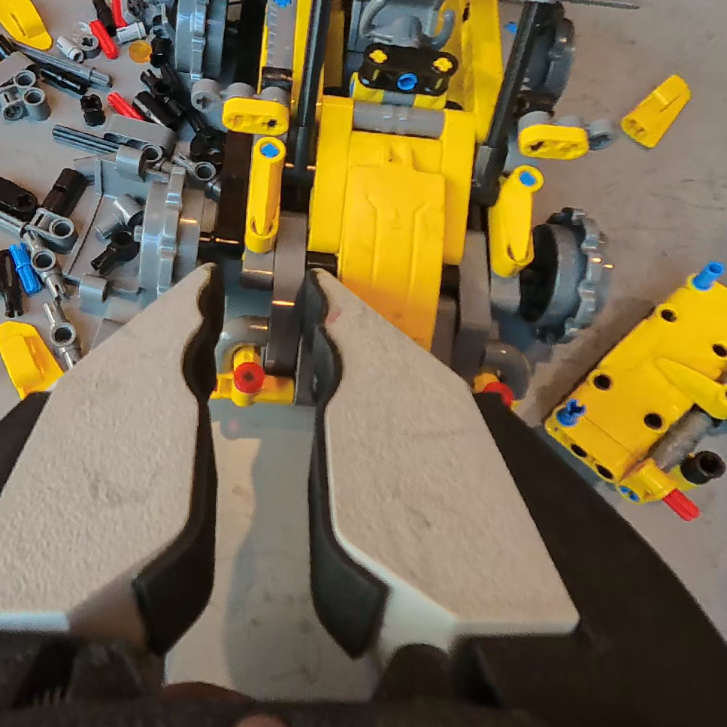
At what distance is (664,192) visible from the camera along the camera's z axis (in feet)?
0.780

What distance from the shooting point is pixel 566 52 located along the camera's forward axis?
0.563 ft

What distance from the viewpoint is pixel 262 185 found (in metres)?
0.139

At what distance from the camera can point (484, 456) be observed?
88mm

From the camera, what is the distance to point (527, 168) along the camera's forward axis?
0.155 meters

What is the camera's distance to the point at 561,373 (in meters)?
0.205

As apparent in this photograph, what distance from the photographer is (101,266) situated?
17.0 centimetres

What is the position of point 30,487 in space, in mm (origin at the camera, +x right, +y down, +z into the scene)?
(-44, 16, 73)

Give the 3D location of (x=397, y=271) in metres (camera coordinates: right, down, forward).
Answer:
(0.006, -0.023, 0.148)

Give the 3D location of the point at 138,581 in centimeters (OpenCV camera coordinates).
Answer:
(-2.6, 2.4, 6.5)

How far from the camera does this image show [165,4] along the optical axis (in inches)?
7.65

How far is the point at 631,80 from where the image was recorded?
0.252 m
